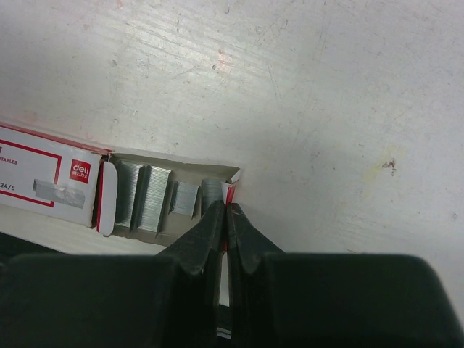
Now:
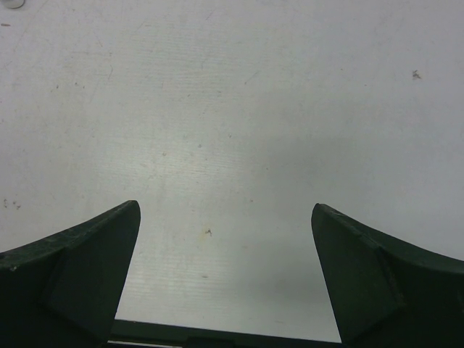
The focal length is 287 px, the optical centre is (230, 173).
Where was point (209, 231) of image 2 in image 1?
[390, 164]
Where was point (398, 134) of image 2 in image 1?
out of view
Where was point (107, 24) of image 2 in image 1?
out of view
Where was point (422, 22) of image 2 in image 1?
out of view
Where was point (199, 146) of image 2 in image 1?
out of view
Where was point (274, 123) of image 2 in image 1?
out of view
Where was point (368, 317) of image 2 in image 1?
on the gripper
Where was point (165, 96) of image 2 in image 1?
out of view
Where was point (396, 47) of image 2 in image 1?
out of view
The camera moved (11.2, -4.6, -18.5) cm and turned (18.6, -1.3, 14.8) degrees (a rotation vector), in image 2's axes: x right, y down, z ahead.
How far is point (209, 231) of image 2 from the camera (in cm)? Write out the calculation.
In image 1: (390, 164)
Lens distortion: small
With the camera's turn undone = (390, 164) rotated by (-18.6, 1.3, -14.8) degrees = (406, 215)
Disparity in x = 406 − 209 = 197 px
Pixels from centre = 406 − 230 = 176 px
Depth = (focal length × move right − pixels from centre × move ahead) ÷ disparity = (287 × 11.2 − 176 × (-18.5)) ÷ 197 = (3214.4 − (-3256)) ÷ 197 = 6470.4 ÷ 197 = 32.8 cm
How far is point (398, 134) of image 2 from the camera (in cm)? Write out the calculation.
In image 1: out of view, so can't triangulate
Depth by eye ≈ 33.4 cm
